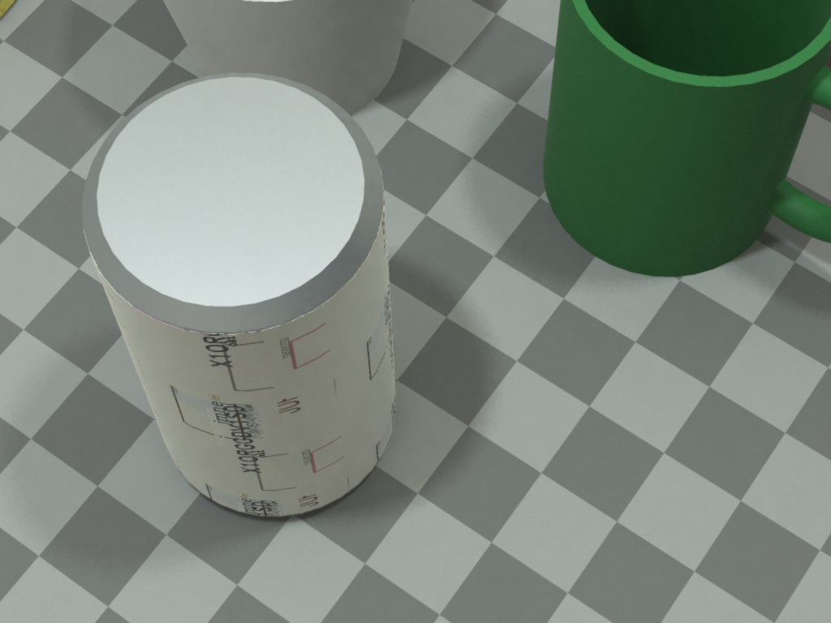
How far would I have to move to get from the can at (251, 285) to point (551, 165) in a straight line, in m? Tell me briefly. Around 0.157 metres, point to point.
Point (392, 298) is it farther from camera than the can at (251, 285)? Yes.
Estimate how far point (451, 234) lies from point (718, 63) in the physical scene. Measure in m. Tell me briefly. Best guess: 0.096 metres.
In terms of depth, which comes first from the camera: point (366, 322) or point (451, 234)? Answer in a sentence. Point (366, 322) is nearer the lens.
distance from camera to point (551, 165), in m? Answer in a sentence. Point (551, 165) sits about 0.476 metres away.
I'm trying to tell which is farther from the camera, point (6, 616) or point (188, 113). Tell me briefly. Probably point (6, 616).
